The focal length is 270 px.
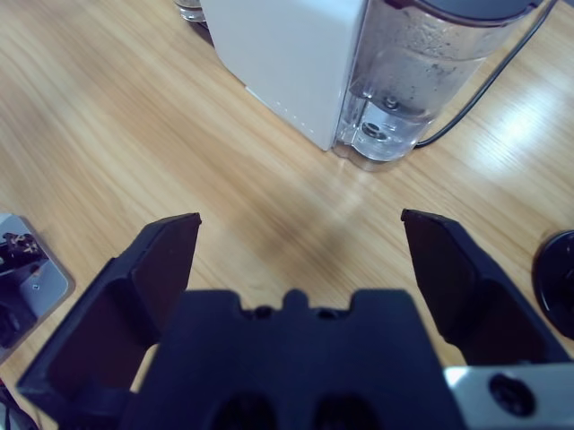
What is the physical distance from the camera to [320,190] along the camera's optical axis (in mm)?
278

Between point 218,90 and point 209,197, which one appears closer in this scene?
point 209,197

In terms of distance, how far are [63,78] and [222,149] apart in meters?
0.226

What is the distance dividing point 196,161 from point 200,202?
47 mm

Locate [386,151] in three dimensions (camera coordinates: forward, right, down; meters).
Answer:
(0.245, 0.084, -0.070)

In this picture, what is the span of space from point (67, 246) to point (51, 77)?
222 mm

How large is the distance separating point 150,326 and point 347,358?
6.4 cm

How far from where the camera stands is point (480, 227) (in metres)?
0.267

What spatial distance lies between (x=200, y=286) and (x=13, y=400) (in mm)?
198

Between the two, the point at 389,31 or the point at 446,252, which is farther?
the point at 389,31

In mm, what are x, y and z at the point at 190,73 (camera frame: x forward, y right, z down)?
(314, -123, -184)

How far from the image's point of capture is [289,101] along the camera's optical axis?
262 mm

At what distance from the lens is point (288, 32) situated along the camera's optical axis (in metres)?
0.192

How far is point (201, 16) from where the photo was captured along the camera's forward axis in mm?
308

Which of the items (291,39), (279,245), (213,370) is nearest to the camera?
(213,370)

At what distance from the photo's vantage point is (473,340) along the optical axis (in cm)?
7.8

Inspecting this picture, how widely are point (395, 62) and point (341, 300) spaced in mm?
192

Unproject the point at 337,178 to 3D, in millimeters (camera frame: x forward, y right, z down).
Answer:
(281, 46, -52)

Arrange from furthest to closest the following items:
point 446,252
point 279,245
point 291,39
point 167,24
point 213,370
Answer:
point 167,24
point 279,245
point 291,39
point 446,252
point 213,370

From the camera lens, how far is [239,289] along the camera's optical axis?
0.831 ft

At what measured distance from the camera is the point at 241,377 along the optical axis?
4.4 cm

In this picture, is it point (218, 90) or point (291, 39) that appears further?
point (218, 90)

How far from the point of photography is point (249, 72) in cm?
27.6
